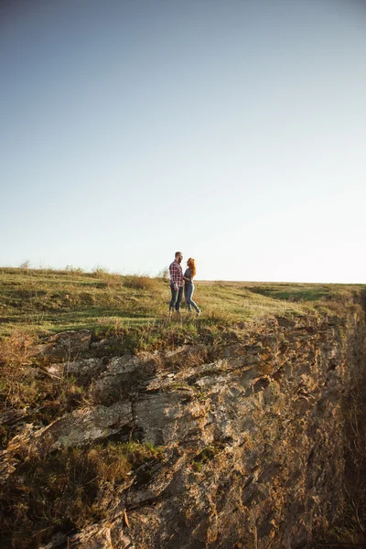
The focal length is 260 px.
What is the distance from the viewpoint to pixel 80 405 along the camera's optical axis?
5.63m

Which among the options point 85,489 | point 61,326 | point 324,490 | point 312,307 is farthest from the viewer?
point 312,307

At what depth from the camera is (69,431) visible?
5266 millimetres

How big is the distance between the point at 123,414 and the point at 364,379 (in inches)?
581

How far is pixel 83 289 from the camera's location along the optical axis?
12.7 metres

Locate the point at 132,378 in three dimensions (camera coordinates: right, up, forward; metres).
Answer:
(-1.28, -2.62, 6.69)

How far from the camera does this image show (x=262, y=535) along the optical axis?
22.6 ft

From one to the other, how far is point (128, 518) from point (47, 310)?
7222 millimetres

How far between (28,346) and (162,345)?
3.37 meters

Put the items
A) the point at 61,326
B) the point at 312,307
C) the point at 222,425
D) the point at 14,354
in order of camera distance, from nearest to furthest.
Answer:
1. the point at 14,354
2. the point at 222,425
3. the point at 61,326
4. the point at 312,307

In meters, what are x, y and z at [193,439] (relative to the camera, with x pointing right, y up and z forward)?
(0.25, -3.86, 6.18)

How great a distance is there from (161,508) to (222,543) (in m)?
2.04

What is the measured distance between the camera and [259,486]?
7176mm

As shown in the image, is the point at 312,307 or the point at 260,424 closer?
the point at 260,424

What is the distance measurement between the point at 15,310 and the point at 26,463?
6037 millimetres

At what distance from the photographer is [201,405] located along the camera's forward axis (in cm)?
669

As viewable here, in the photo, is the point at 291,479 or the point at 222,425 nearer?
the point at 222,425

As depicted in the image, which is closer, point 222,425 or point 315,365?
point 222,425

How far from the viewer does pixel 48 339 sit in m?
6.91

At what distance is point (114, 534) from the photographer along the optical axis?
178 inches

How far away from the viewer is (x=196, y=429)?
6328mm

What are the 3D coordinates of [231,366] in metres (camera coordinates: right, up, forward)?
(1.46, -2.74, 7.88)

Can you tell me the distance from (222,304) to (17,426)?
10.3m
